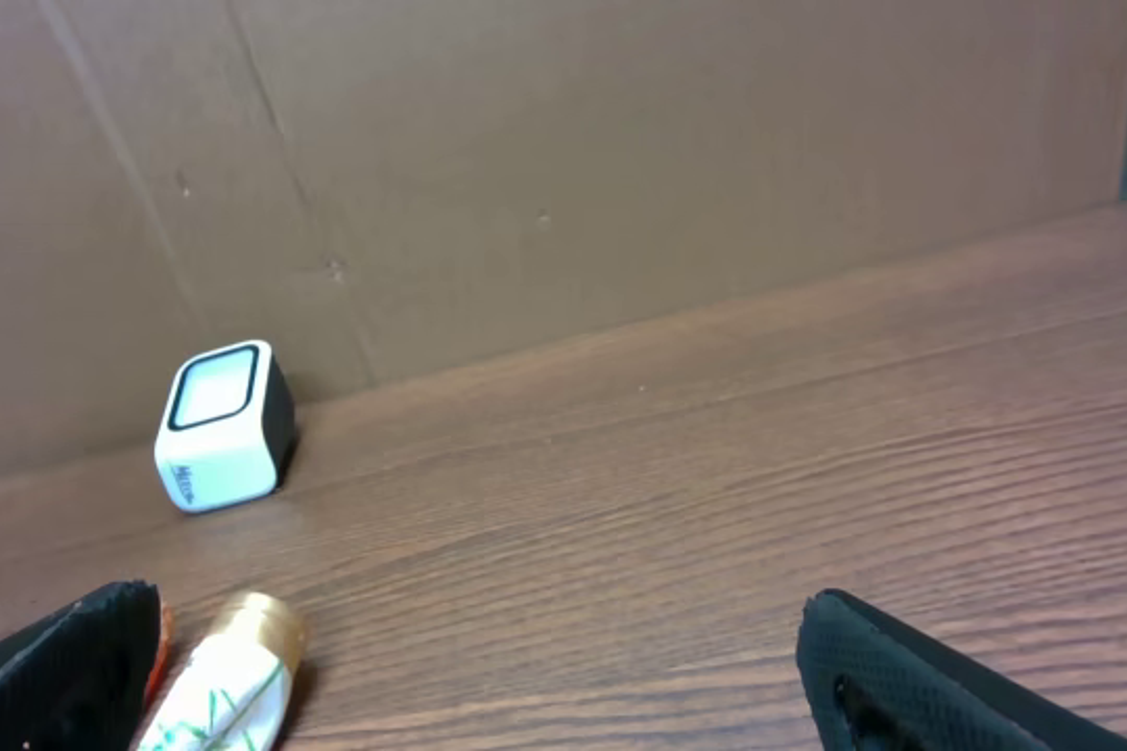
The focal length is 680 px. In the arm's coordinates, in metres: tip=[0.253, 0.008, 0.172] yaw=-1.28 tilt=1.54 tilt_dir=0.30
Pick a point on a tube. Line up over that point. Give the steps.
Tube: at (222, 710)
Going straight down, the gripper lands: below the picture
Error right in the picture: about -0.154 m
Error up in the picture: about 0.122 m
Picture right, in the arm's axes = (cos(yaw), sin(yaw)) = (cos(-1.28), sin(-1.28)) = (0.287, -0.958)
Picture up, in the arm's axes = (-sin(yaw), cos(yaw)) = (0.958, 0.287)
Move = error right * picture right + error up * picture up = -0.154 * (0.287, -0.958) + 0.122 * (0.958, 0.287) = (0.073, 0.183) m
Goal = tip + move = (0.253, 0.008) + (0.073, 0.183) = (0.326, 0.191) m
Length of the move = sqrt(0.073^2 + 0.183^2) = 0.197 m
Lined up to begin with (within 0.02 m)? 0.197 >= 0.02, so no
